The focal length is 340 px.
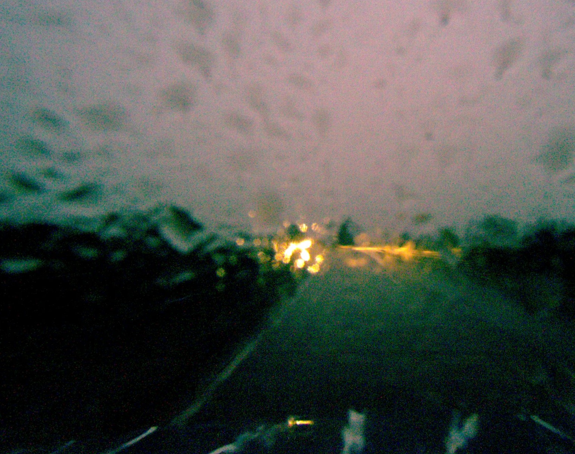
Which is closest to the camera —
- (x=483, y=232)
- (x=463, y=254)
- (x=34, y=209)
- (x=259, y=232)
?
(x=259, y=232)

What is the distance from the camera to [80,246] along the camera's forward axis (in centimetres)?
2336

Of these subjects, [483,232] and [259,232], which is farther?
[483,232]

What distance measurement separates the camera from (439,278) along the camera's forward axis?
42.2ft

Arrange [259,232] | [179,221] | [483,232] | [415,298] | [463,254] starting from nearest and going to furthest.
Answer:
[415,298]
[259,232]
[463,254]
[483,232]
[179,221]

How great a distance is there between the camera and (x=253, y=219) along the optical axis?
1025 cm

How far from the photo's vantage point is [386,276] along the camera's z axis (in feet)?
49.1

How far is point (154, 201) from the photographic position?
69.2 m

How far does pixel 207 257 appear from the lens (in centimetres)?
7067

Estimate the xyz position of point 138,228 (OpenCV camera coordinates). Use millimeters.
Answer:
(-28869, 588, 77667)

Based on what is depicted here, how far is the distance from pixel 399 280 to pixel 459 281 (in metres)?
2.55

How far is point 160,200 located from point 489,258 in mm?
65724

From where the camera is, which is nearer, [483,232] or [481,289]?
[481,289]

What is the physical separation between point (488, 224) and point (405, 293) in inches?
2152

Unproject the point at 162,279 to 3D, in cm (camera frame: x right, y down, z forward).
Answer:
(-241, 107, 758)

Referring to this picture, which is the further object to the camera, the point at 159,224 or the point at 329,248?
the point at 159,224

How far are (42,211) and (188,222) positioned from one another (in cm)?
4562

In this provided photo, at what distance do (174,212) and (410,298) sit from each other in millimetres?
62640

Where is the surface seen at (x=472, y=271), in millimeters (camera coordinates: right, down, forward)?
(8281, 1979, 14022)

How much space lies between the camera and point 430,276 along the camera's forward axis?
1331 centimetres

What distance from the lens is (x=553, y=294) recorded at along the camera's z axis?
7.87 meters

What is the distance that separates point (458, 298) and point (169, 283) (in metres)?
6.93

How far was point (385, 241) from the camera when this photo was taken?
140ft
